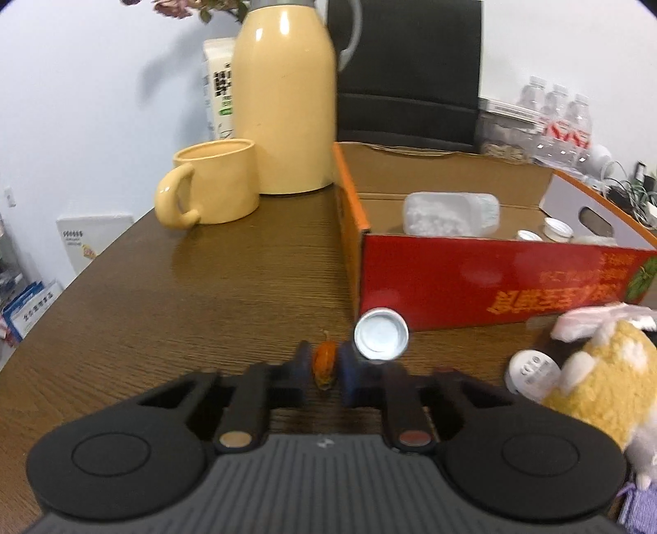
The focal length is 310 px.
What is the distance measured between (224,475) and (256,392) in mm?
34

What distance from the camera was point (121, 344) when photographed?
6.79 inches

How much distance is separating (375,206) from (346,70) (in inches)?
9.80

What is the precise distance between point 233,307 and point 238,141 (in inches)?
8.82

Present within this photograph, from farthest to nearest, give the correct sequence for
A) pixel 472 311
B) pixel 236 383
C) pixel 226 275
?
1. pixel 226 275
2. pixel 472 311
3. pixel 236 383

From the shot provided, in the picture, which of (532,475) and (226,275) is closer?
(532,475)

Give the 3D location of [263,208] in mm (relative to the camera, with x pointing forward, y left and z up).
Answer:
(344, 72, 77)

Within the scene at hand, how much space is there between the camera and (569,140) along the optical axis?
0.431m

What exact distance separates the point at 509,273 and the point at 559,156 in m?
0.532

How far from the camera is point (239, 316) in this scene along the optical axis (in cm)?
19.9

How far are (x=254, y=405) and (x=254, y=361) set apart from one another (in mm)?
100

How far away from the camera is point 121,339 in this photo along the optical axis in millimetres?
176

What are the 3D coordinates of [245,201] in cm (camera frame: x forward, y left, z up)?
(31.9, 8.7, 7.9)

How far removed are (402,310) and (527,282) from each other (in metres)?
0.084

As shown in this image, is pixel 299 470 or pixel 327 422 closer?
pixel 299 470

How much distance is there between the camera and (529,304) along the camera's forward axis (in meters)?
0.174

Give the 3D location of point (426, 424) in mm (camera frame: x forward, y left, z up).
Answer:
(64, -24, -36)

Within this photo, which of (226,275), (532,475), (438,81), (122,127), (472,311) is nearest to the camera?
(532,475)

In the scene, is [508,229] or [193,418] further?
[508,229]

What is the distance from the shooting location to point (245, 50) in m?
0.277

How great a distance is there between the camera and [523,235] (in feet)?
0.897

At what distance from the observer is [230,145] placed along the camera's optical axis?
33.7 centimetres

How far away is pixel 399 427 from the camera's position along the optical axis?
63 millimetres
